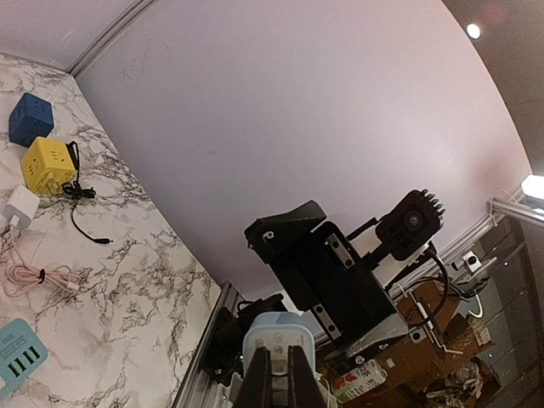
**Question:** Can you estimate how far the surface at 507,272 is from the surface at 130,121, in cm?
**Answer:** 364.8cm

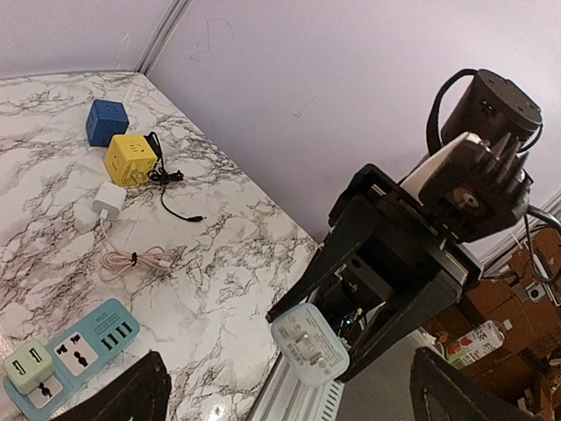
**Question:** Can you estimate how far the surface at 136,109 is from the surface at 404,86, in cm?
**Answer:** 58.4cm

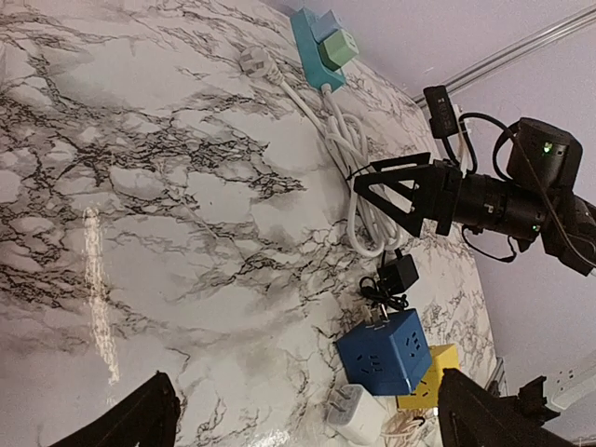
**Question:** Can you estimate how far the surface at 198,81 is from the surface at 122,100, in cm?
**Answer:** 8.1cm

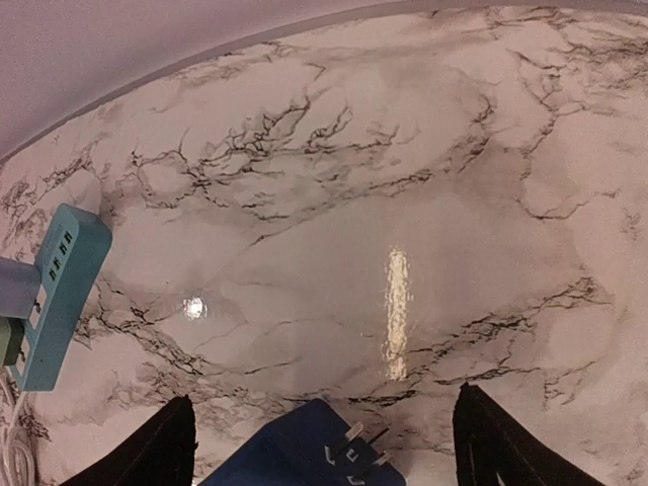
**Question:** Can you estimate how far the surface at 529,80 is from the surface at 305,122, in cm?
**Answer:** 13.1cm

